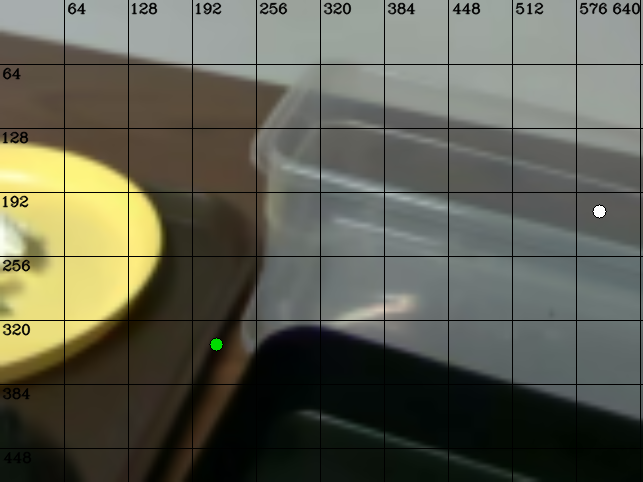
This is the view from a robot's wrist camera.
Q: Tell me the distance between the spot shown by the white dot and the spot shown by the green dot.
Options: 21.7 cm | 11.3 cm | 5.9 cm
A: 21.7 cm
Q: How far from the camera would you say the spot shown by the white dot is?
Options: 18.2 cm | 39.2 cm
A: 39.2 cm
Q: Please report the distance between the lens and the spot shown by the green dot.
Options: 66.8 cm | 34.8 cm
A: 34.8 cm
